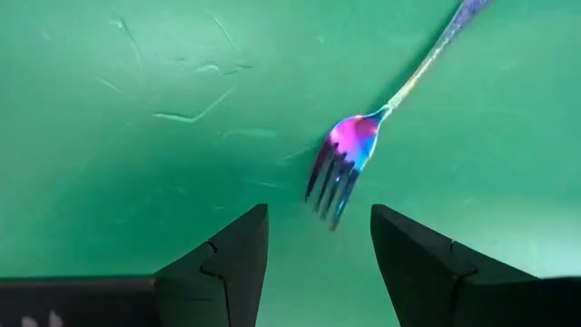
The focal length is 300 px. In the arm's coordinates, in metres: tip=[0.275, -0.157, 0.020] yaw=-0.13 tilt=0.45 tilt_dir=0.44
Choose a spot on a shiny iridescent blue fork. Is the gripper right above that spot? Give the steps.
Shiny iridescent blue fork: pixel (346, 153)
Going straight down, the gripper lands at: (297, 204)
Offset right in the image ≈ 0.022 m
Offset up in the image ≈ 0.022 m
Image right, in the arm's axes = (cos(yaw), sin(yaw)) = (cos(-0.13), sin(-0.13)) = (0.992, -0.130)
Image up, in the arm's axes = (-sin(yaw), cos(yaw)) = (0.130, 0.992)
Move = offset right · image right + offset up · image up = 0.022 · (0.992, -0.130) + 0.022 · (0.130, 0.992) = (0.025, 0.019) m
Target = tip + move = (0.275, -0.157) + (0.025, 0.019) = (0.300, -0.138) m
Distance to move = √(0.025² + 0.019²) = 0.031 m
Lined up (within 0.02 m)? 0.031 ≥ 0.02, so no
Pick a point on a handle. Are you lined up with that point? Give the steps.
Handle: pixel (467, 13)
Going straight down, the gripper lands at: (297, 204)
Offset right in the image ≈ 0.097 m
Offset up in the image ≈ 0.094 m
Image right, in the arm's axes = (cos(yaw), sin(yaw)) = (cos(-0.13), sin(-0.13)) = (0.992, -0.130)
Image up, in the arm's axes = (-sin(yaw), cos(yaw)) = (0.130, 0.992)
Move = offset right · image right + offset up · image up = 0.097 · (0.992, -0.130) + 0.094 · (0.130, 0.992) = (0.108, 0.081) m
Target = tip + move = (0.275, -0.157) + (0.108, 0.081) = (0.383, -0.076) m
Distance to move = √(0.108² + 0.081²) = 0.135 m
Lined up (within 0.02 m)? 0.135 ≥ 0.02, so no
